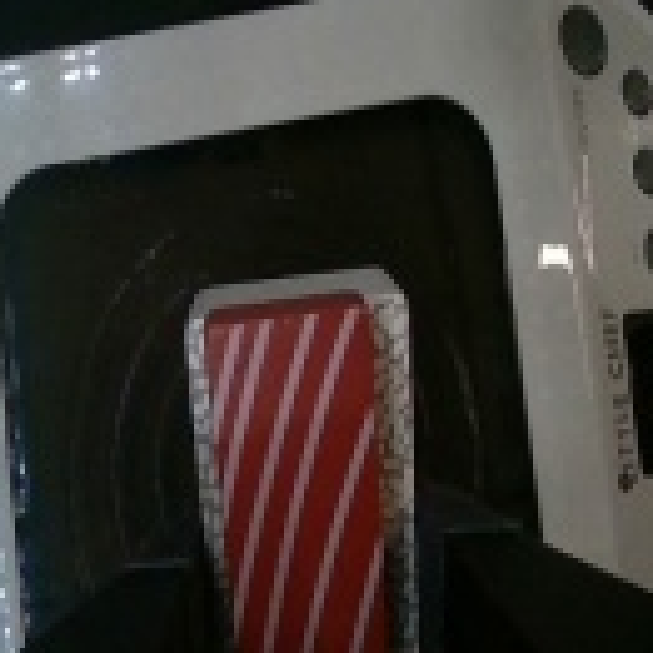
### What depth would a depth sensor at the camera report for point (575,481)?
~0.166 m

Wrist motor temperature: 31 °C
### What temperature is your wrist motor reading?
31 °C

### Compute the depth of the stove near (57,142) in camera coordinates.
~0.167 m

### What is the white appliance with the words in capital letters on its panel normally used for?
Pretend cooking

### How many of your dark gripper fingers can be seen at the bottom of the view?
Two

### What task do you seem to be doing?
Handling a red striped item at a toy cooking appliance

